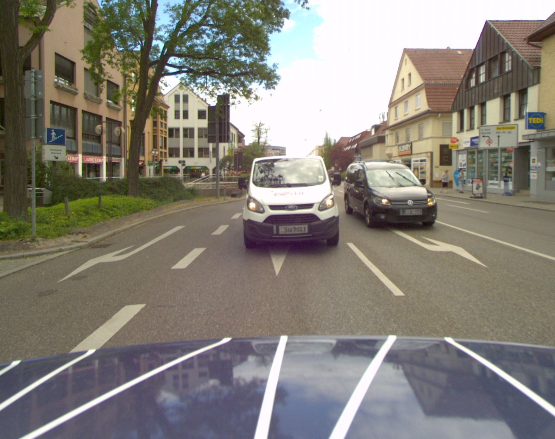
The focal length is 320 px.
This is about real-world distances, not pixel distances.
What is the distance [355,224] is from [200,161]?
48.7 m

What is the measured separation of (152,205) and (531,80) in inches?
818

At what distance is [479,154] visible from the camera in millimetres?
22244

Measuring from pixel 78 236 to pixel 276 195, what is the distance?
5.43 meters

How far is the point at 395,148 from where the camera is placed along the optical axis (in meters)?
38.8

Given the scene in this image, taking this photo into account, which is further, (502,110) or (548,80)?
(502,110)

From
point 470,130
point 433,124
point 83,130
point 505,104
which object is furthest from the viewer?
point 433,124

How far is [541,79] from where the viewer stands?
52.7 ft

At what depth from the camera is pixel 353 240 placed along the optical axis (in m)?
7.69

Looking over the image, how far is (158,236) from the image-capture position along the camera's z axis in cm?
915

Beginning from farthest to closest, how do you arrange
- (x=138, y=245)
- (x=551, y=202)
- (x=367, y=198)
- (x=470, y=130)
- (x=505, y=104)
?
(x=470, y=130) → (x=505, y=104) → (x=551, y=202) → (x=367, y=198) → (x=138, y=245)

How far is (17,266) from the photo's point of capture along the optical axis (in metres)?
6.51

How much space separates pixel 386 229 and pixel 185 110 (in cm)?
5202

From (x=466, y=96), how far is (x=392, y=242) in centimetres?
2168

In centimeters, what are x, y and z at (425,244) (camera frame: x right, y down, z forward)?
(314, 50, 688)

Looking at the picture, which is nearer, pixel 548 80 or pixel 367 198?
pixel 367 198

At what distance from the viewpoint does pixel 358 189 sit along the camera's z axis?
32.1ft

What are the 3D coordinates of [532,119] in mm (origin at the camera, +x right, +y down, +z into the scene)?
(13363, -5211, 15944)

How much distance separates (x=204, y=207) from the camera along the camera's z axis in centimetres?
1554

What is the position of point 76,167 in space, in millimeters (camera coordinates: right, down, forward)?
(-14949, -3973, 23776)

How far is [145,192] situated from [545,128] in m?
21.2

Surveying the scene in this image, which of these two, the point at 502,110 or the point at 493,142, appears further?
the point at 502,110

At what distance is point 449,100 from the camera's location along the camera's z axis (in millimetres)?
28565
